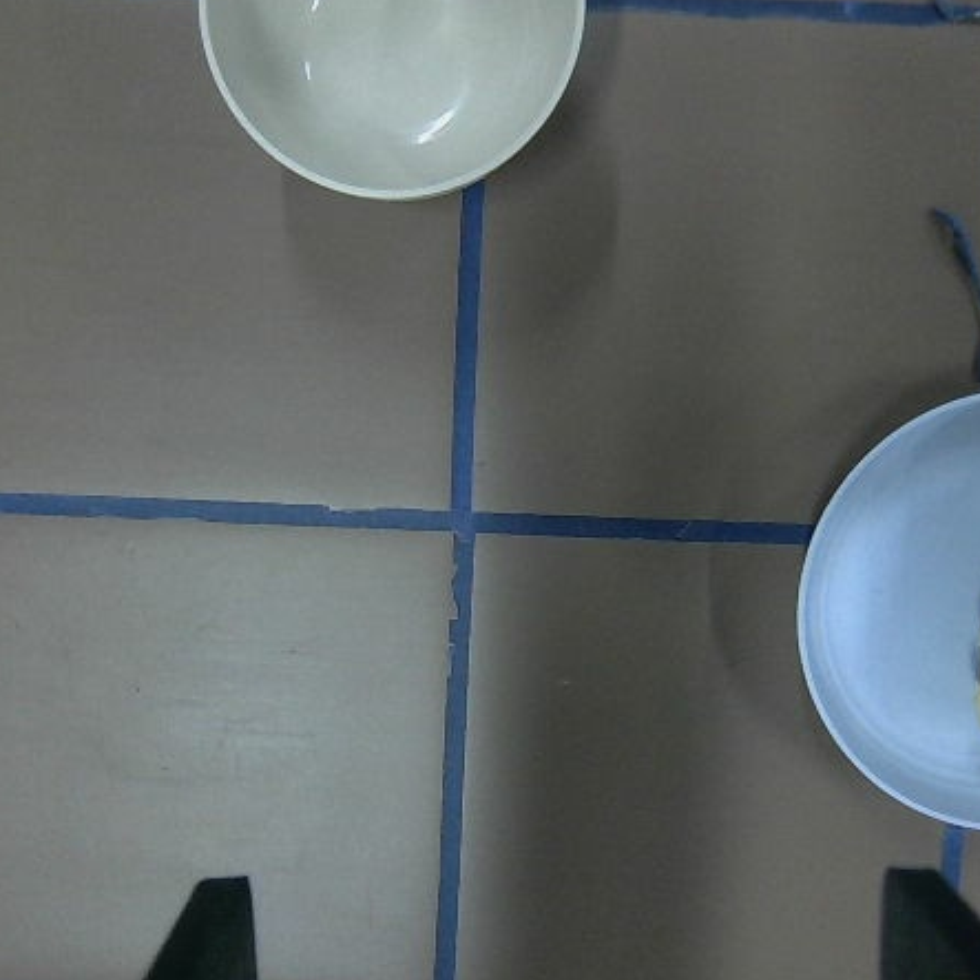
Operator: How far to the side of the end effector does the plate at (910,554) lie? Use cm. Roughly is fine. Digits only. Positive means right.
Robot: 19
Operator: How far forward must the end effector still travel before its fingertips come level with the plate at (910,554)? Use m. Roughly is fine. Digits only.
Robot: 0.32
